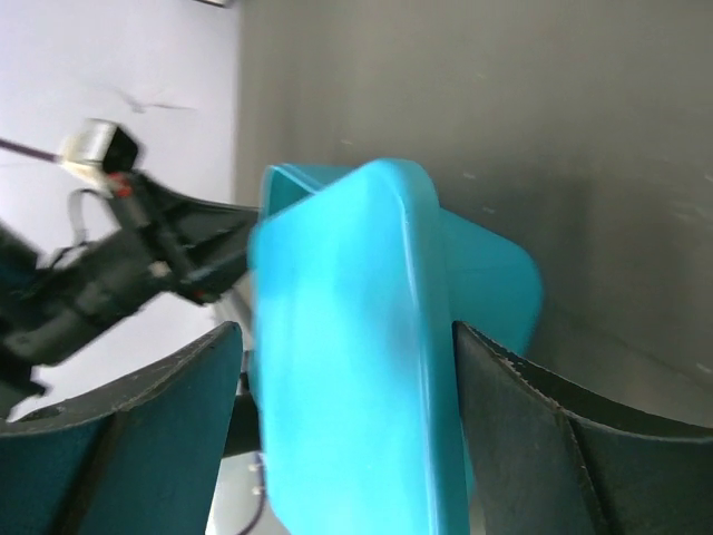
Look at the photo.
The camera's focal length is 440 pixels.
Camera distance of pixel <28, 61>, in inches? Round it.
Roughly 21 in.
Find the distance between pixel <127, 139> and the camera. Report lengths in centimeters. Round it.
About 34 cm from the camera.
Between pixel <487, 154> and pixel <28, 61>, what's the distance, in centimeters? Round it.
Looks like 60 cm.
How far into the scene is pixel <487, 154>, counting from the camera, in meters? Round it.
Roughly 0.20 m.
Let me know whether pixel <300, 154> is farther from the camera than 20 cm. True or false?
true
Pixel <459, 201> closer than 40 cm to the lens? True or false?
true
